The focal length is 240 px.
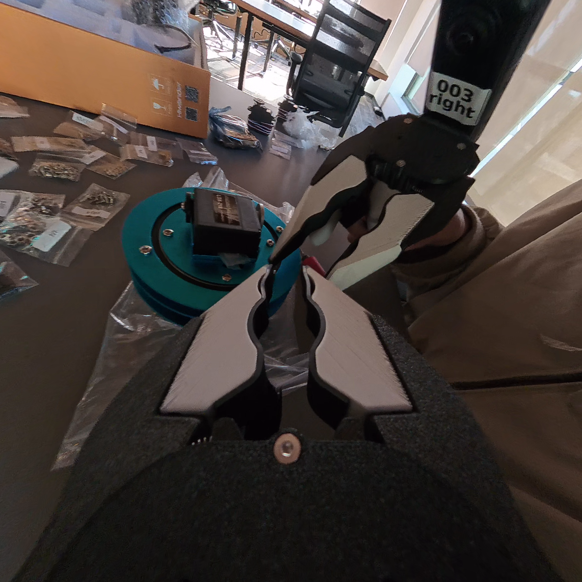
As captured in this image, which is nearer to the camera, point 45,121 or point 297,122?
point 45,121

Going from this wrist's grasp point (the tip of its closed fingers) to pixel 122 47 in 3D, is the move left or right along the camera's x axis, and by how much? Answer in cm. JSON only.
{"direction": "left", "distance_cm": 19.8}

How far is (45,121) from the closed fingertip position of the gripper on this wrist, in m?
0.377

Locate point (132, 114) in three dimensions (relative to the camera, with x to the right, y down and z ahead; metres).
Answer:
(-0.219, -0.245, 0.339)

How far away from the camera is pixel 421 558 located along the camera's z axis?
3.8 cm

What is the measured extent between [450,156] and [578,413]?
193 millimetres

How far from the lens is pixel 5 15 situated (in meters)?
0.250

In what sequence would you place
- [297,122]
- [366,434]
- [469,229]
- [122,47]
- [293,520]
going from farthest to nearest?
[297,122], [122,47], [469,229], [366,434], [293,520]

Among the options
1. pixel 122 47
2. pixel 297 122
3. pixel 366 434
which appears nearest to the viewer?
pixel 366 434

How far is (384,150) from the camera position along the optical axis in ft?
0.579

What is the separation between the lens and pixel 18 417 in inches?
5.59

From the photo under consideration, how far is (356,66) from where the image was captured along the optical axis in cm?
172.7

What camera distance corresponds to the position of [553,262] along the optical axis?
0.210 meters

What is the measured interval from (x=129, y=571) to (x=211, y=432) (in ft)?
0.089

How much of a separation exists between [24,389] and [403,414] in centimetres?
21.3

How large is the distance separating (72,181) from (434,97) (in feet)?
1.107

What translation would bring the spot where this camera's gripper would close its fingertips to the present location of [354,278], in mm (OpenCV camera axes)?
(41, 7, 4)

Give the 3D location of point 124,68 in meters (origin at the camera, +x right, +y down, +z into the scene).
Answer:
(-0.205, -0.274, 0.301)

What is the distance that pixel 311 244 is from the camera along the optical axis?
32.8 cm

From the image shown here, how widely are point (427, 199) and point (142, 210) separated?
0.191m

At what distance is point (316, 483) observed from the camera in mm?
47

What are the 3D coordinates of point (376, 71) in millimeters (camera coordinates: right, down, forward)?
(621, -1600, 1784)

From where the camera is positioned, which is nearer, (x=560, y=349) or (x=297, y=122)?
(x=560, y=349)

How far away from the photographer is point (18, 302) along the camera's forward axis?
0.175 meters

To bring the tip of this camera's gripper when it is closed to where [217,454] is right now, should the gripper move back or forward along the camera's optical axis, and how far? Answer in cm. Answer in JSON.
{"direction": "back", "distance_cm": 10.2}

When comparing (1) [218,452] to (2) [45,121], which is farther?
(2) [45,121]

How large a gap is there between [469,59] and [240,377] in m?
0.196
